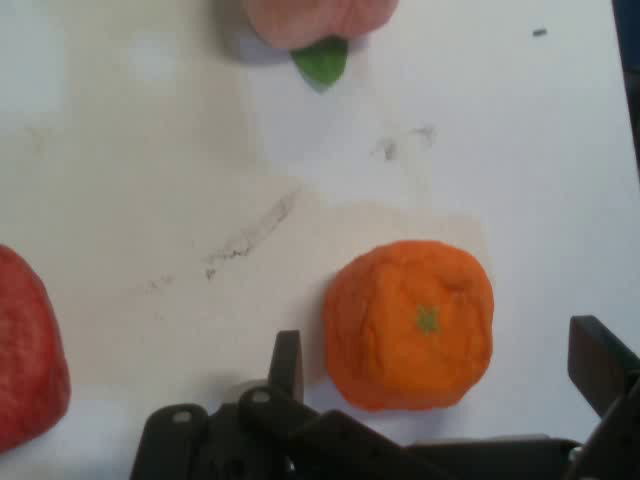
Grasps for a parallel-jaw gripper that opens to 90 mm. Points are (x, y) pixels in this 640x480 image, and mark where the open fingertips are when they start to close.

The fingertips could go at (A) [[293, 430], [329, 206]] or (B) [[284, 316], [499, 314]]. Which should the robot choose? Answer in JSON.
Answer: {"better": "B", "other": "slips"}

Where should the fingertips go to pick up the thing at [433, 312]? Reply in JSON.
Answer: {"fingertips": [[320, 420], [461, 245]]}

